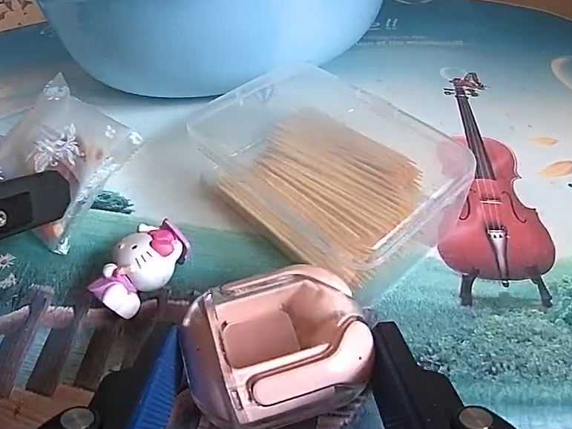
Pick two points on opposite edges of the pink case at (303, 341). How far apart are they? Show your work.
True size ≈ 4.5 cm
Opposite edges: (188, 374), (366, 324)
Size in pixels = √((366 − 188)² + (374 − 324)²) = 185 px
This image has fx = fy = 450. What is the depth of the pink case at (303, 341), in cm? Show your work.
Depth = focal length × true size / size in pixels = 450 × 4.5 / 185 = 10.9 cm
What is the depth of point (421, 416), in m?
0.07
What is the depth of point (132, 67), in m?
0.20
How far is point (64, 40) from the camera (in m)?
0.21
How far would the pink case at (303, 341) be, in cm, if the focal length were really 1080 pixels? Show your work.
Depth = focal length × true size / size in pixels = 1080 × 4.5 / 185 = 26.3 cm
